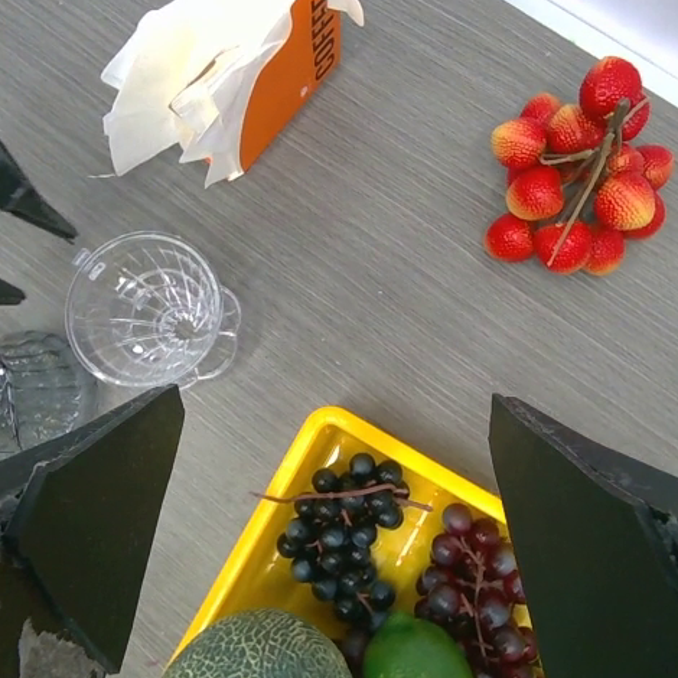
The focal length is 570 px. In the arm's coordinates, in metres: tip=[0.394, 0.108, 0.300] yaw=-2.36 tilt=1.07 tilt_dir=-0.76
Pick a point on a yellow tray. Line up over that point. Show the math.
Yellow tray: pixel (256, 580)
Going straight down, the gripper lands at: (358, 433)
Gap right in the image ≈ -0.075 m
Gap up in the image ≈ -0.101 m
Image right, in the arm's axes = (cos(yaw), sin(yaw)) = (cos(-2.36), sin(-2.36)) = (-0.710, -0.704)
Image up, in the arm's axes = (-sin(yaw), cos(yaw)) = (0.704, -0.710)
Move = gap right * image right + gap up * image up = -0.075 * (-0.710, -0.704) + (-0.101) * (0.704, -0.710) = (-0.018, 0.125) m
Goal = tip + move = (0.394, 0.108) + (-0.018, 0.125) = (0.376, 0.233) m
Distance to move = sqrt((-0.018)^2 + 0.125^2) = 0.126 m
Lined up already (within 0.02 m)? 0.126 >= 0.02, so no
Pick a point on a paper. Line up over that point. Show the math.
Paper: pixel (185, 72)
Going straight down, the gripper lands at: (358, 433)
Gap right in the image ≈ -0.111 m
Gap up in the image ≈ 0.230 m
Image right, in the arm's axes = (cos(yaw), sin(yaw)) = (cos(-2.36), sin(-2.36)) = (-0.710, -0.704)
Image up, in the arm's axes = (-sin(yaw), cos(yaw)) = (0.704, -0.710)
Move = gap right * image right + gap up * image up = -0.111 * (-0.710, -0.704) + 0.230 * (0.704, -0.710) = (0.241, -0.085) m
Goal = tip + move = (0.394, 0.108) + (0.241, -0.085) = (0.635, 0.023) m
Distance to move = sqrt(0.241^2 + (-0.085)^2) = 0.256 m
Lined up already (within 0.02 m)? 0.256 >= 0.02, so no
